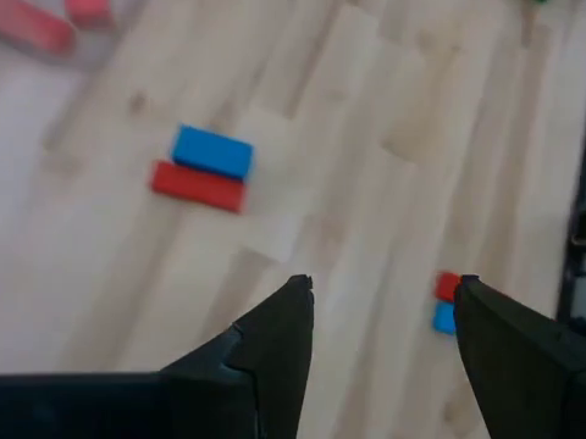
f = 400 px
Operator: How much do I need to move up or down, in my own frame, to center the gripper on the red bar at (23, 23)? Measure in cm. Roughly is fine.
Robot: 10 cm up in the wrist view.
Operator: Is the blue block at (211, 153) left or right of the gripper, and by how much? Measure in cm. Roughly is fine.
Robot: 12 cm left, roughly.
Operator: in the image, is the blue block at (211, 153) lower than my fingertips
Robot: No.
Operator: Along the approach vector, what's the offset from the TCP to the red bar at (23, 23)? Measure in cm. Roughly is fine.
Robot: About 25 cm along the axis.
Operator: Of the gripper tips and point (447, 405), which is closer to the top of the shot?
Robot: The gripper tips are nearer the top of the shot than point (447, 405).
